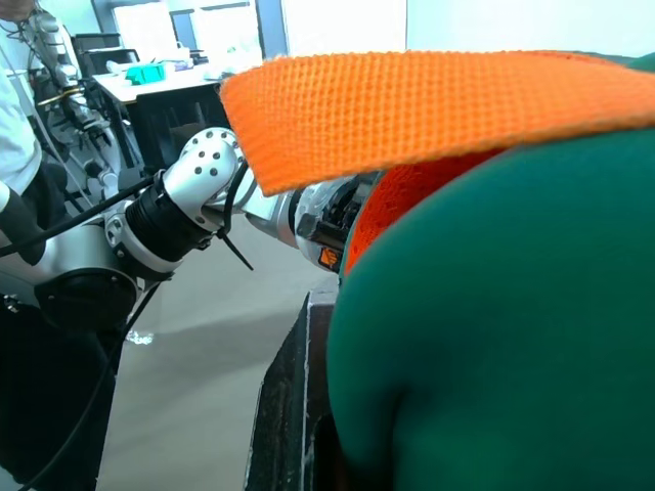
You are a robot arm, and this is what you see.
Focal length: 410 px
Let me know the depth of the spot at <303, 324>. (Unit: mm) Roughly is fine.
Answer: 76
Which is farther away in this picture, the orange strap at <440, 102> or the spot at <117, 210>?
Answer: spot at <117, 210>
Pick the farther one: the spot at <85, 270> or the spot at <318, 230>.
Answer: spot at <85, 270>
What distance separates the spot at <166, 438> from the camera (mm)? Roughly is fine.
Answer: 305
What is the distance between the orange strap at <440, 102> and the spot at <85, 270>, measured point to point (mm)? Roughly is fine.
Answer: 308
Is the gap between the camera and the spot at <224, 163> smaller than 700 mm?
Answer: Yes.
